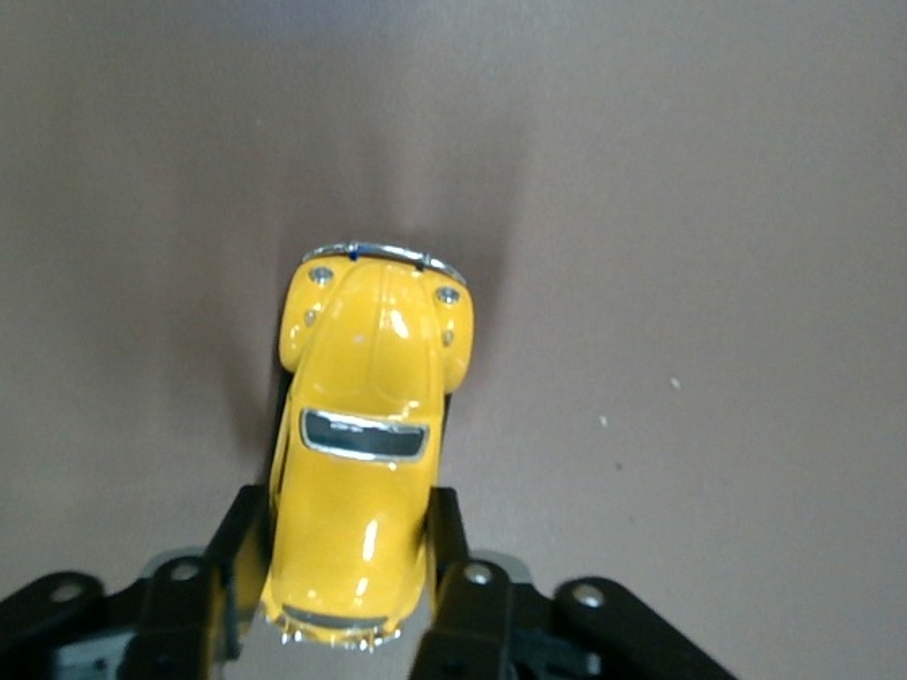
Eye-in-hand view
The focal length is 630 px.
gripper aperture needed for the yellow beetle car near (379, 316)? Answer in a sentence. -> The true width of the yellow beetle car near (379, 316) is 3.8 cm.
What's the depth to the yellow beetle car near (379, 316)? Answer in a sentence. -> Relative to the camera, the yellow beetle car near (379, 316) sits at a depth of 14.1 cm.
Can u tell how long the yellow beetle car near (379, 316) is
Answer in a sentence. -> Lengthwise, the yellow beetle car near (379, 316) comes in at around 9.4 cm.
